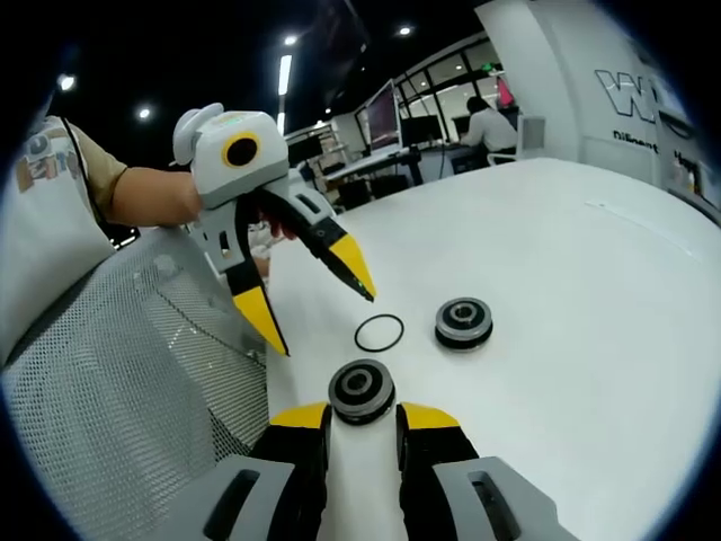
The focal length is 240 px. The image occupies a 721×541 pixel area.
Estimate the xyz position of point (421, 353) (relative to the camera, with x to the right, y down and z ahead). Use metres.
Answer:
(0.043, 0.049, 0.167)

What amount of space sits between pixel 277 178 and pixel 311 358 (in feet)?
0.513

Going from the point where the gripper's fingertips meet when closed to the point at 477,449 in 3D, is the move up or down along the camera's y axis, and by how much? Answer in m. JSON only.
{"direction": "down", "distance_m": 0.025}

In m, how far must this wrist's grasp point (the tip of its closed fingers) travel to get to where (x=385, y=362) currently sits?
0.047

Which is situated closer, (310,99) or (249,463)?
(249,463)

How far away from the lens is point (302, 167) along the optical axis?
3017 mm

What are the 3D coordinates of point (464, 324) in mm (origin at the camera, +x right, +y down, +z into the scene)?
(70, 25, 152)

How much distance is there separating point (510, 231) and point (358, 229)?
0.911 feet

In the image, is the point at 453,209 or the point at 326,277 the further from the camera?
the point at 453,209

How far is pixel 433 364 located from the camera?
0.155m

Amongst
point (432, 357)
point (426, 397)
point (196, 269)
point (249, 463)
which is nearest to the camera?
point (249, 463)

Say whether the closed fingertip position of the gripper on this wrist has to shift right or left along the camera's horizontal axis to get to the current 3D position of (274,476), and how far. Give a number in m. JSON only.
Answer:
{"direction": "left", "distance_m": 0.029}

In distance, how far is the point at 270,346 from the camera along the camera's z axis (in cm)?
22.8

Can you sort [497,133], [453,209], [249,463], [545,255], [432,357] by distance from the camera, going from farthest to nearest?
1. [497,133]
2. [453,209]
3. [545,255]
4. [432,357]
5. [249,463]

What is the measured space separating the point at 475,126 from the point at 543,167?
50.10 inches

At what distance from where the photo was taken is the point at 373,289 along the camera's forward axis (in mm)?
164

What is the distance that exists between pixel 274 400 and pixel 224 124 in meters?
0.210

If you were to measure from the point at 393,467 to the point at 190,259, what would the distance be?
1.035ft

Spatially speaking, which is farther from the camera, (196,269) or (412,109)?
(412,109)

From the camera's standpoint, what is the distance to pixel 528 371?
12.0 centimetres

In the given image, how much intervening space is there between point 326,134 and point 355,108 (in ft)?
2.767

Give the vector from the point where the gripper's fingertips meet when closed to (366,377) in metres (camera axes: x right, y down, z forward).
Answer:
(-0.002, -0.006, 0.014)

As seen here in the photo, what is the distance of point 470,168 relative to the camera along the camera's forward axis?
67.74 inches

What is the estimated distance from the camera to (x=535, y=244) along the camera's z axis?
231mm

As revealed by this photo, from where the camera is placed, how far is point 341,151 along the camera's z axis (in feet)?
11.236

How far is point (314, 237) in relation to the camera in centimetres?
16.3

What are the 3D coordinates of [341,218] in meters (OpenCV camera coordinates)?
(-0.053, -0.171, 0.571)
